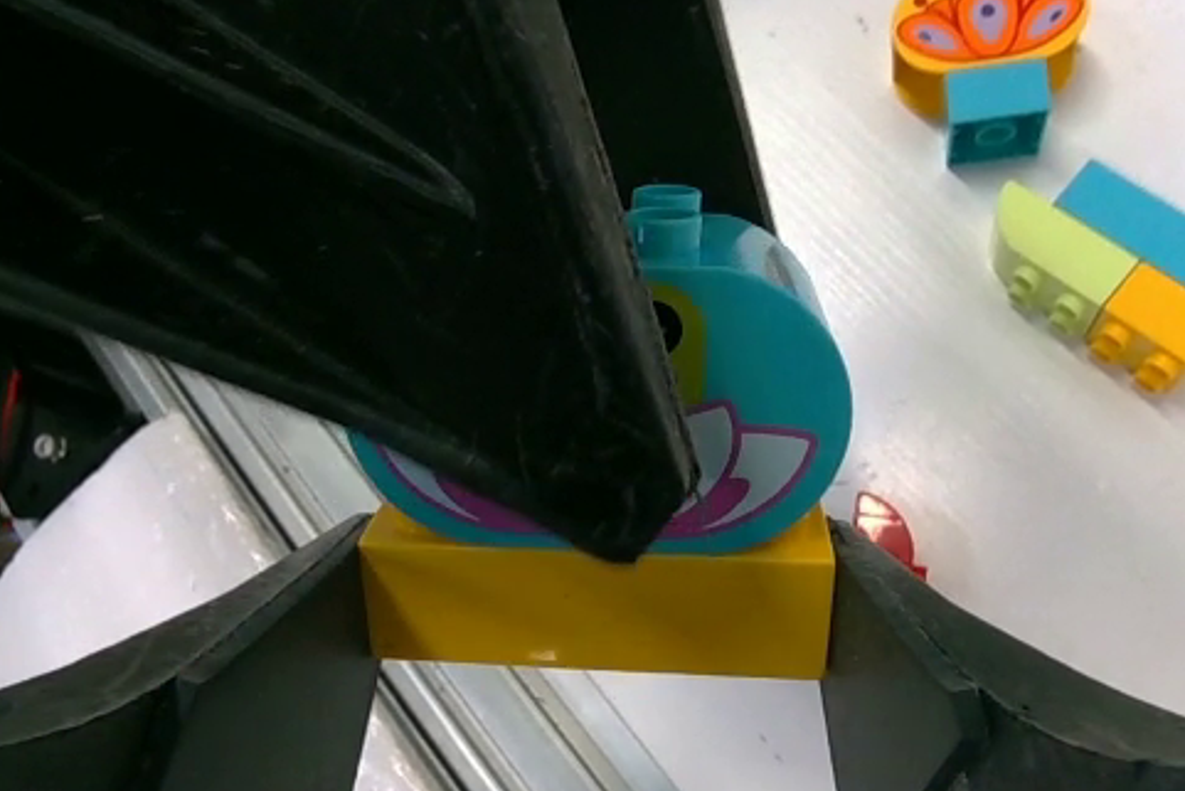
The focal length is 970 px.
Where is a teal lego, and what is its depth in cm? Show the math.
Location: (998, 104)
Edges: (947, 118), (1050, 107)
Apparent size = √((1050 - 947)² + (118 - 107)²) = 104 px
Actual size ≈ 3.2 cm
Distance from the camera = focal length × actual size / apparent size = 970 × 3.2 / 104 = 29.8 cm
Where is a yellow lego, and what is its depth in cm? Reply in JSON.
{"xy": [1159, 326], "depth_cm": 28.5}
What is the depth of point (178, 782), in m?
0.079
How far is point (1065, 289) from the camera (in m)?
0.299
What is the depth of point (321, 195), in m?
0.082
